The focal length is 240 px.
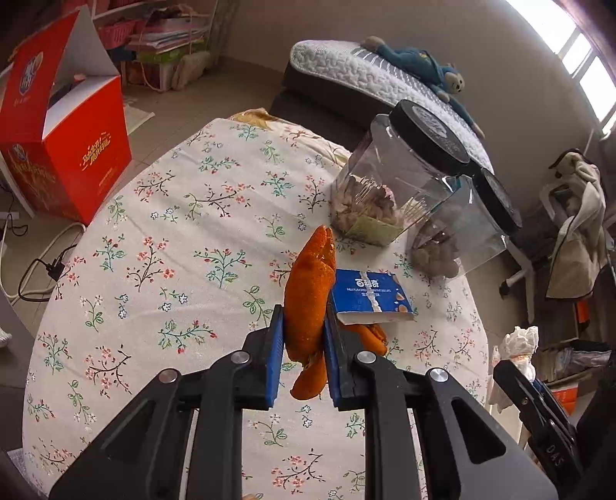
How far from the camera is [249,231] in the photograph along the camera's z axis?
0.252 metres

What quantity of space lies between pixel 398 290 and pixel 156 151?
0.727 meters

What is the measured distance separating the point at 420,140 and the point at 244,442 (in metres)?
0.304

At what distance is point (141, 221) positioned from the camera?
214 mm

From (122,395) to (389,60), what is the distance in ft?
2.998

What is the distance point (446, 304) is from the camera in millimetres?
301

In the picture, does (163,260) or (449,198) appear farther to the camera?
(449,198)

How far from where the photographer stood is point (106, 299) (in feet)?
0.548

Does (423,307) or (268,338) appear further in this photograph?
(423,307)

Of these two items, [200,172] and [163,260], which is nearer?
[163,260]

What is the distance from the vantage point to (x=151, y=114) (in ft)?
2.063

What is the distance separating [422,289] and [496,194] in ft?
0.533

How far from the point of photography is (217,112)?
28.59 inches

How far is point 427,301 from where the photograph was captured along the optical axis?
29.0 cm

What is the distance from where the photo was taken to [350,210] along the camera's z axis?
0.879ft

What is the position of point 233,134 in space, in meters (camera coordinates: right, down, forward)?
(-0.103, -0.177, 0.306)

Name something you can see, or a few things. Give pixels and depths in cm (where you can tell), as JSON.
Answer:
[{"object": "floral tablecloth", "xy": [185, 231], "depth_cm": 22.9}, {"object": "blue carton", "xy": [371, 295], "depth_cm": 23.1}, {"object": "red open box", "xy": [65, 154]}, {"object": "orange peel", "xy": [310, 295], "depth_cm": 10.3}]

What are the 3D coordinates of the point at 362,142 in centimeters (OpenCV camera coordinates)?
(6.8, -13.0, 24.7)
